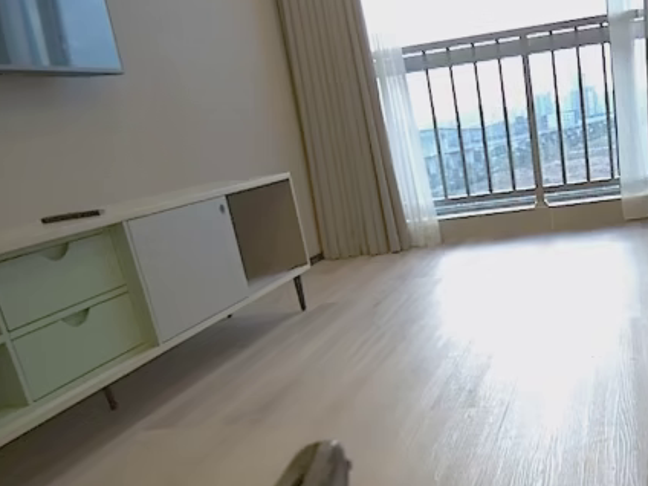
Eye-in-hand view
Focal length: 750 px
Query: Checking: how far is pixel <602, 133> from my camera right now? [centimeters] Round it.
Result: Approximately 352 centimeters.
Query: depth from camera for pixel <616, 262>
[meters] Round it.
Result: Approximately 2.63 meters.
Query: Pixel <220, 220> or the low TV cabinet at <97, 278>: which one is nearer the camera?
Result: The low TV cabinet at <97, 278>.
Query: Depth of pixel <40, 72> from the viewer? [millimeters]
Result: Approximately 2177 millimeters.
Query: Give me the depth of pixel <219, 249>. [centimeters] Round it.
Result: Approximately 229 centimeters.
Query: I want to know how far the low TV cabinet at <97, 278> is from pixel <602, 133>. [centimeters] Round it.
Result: Approximately 254 centimeters.
